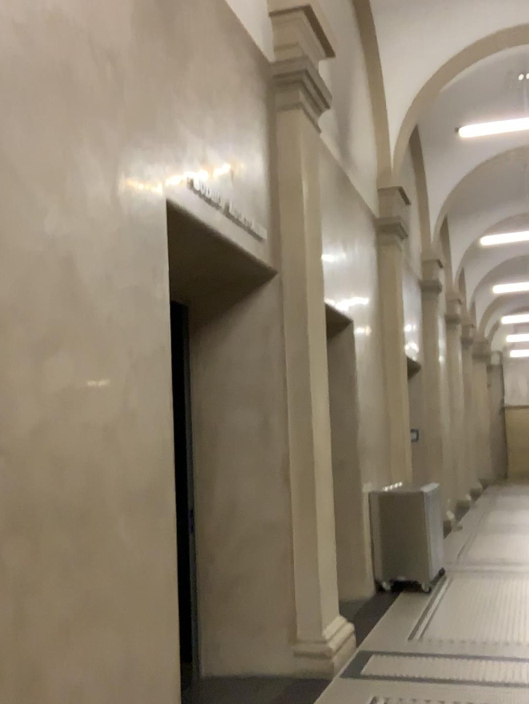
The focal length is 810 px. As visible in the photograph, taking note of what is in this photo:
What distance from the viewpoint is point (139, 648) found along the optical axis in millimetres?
3325

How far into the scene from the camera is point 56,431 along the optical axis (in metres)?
2.87

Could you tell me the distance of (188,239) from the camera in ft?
14.8

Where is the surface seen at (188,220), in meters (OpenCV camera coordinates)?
(-0.40, -0.69, 4.26)

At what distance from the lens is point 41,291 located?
2.85 meters

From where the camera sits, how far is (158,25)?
404 centimetres

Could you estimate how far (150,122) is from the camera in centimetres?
386

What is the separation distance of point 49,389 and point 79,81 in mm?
1255

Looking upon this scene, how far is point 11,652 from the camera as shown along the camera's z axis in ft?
8.30

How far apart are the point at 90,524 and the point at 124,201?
1.39 meters

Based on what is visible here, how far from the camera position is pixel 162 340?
3.78 metres

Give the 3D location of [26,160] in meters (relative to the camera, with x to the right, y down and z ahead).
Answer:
(-0.82, -0.66, 2.82)

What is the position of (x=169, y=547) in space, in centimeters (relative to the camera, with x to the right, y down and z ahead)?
(-44, 90, 371)

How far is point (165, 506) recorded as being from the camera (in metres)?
3.70
